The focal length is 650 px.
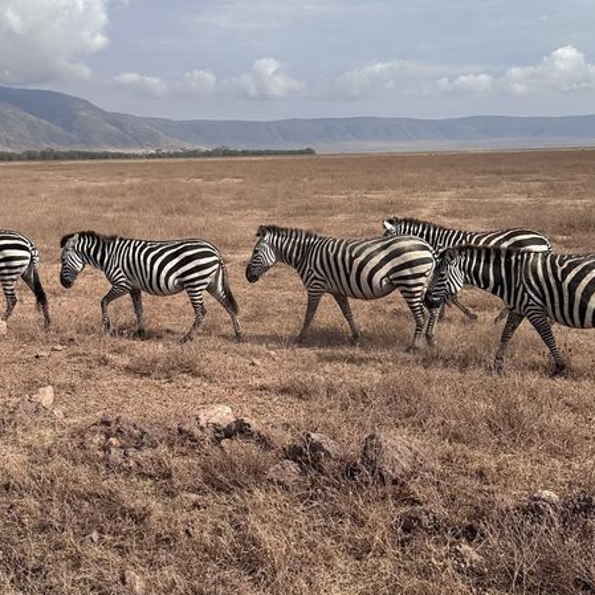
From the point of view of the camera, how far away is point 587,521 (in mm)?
4227

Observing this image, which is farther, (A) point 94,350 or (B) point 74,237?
(B) point 74,237

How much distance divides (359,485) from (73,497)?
206 cm

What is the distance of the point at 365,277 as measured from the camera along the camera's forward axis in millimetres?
9282

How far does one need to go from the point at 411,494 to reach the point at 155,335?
6.00 meters

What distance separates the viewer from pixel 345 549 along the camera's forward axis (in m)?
4.20

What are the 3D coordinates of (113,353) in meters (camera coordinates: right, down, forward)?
(-2.45, 0.74, 8.63)

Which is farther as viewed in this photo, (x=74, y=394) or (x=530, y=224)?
(x=530, y=224)

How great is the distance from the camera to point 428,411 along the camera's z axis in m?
6.34

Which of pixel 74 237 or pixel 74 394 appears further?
pixel 74 237

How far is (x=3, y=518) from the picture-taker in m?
4.48

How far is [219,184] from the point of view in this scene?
4324 cm

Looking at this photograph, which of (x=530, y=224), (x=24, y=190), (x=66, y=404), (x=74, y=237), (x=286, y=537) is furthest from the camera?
(x=24, y=190)

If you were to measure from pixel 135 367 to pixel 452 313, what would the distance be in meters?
6.20

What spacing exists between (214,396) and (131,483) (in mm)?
2062

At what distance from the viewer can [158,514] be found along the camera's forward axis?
4544 mm

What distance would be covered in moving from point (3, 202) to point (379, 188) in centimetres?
2071

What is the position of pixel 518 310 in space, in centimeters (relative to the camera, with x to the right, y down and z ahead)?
(268, 16, 809)

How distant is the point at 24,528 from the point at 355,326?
6176 mm

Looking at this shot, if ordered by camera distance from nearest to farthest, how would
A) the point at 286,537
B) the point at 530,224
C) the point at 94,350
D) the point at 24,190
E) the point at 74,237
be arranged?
the point at 286,537 → the point at 94,350 → the point at 74,237 → the point at 530,224 → the point at 24,190

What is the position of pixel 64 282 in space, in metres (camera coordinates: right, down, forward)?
(-3.71, -0.23, 10.24)

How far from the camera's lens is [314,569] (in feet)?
12.9

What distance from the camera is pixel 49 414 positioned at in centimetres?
626
